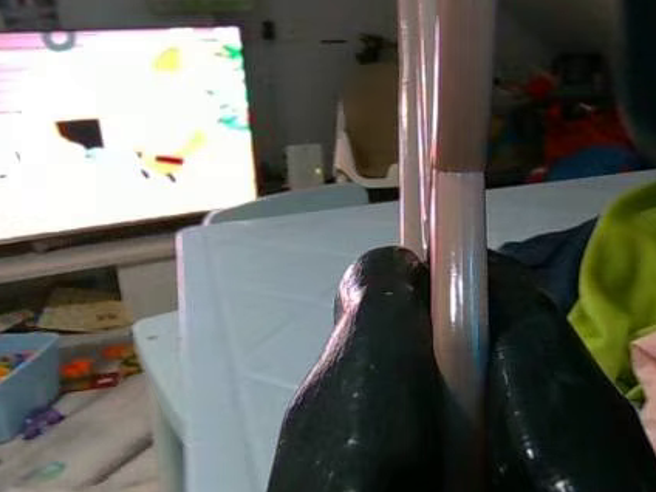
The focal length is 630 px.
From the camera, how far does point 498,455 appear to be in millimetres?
61

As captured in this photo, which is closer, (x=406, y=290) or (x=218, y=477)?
(x=406, y=290)

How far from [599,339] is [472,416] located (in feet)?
0.897

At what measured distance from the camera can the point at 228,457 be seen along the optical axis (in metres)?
0.304

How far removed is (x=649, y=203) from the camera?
1.186 feet

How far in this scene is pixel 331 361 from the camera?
7.0 centimetres

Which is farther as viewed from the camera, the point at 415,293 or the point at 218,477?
the point at 218,477

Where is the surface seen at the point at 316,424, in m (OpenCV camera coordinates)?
(-0.001, 0.018, 0.062)

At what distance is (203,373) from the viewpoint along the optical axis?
1.283 ft

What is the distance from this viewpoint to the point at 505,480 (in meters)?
0.060

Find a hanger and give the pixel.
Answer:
(455,99)

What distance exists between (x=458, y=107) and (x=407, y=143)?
0.148 ft

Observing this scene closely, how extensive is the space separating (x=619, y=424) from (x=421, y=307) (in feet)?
0.086

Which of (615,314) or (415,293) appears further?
(615,314)

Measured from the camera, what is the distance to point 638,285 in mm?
327

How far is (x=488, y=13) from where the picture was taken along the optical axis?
0.070 meters

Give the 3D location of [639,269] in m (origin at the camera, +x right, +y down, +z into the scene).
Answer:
(0.175, 0.014, 0.334)
